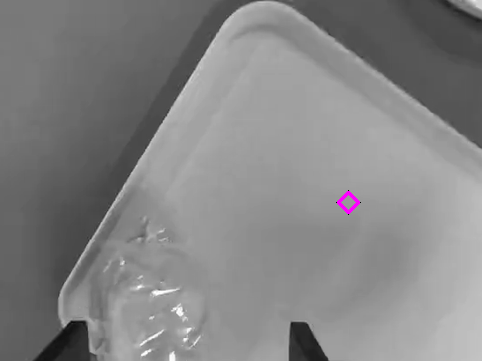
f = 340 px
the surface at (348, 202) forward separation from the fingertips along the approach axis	0.098 metres
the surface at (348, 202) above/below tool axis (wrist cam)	up by 0.048 metres
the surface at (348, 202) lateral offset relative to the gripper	right by 0.107 metres
